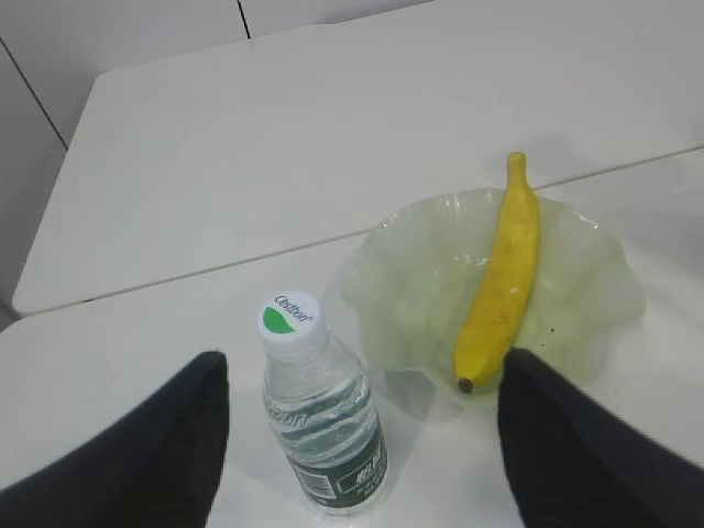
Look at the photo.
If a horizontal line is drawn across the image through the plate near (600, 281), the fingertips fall below it.
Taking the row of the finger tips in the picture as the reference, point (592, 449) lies below it.
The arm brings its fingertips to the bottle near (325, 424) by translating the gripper 1.8 centimeters to the left, 11.2 centimeters down and 12.5 centimeters forward.
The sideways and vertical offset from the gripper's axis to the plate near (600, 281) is 18.5 centimeters to the right and 10.2 centimeters down.
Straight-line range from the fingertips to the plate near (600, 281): 35.1 centimeters.
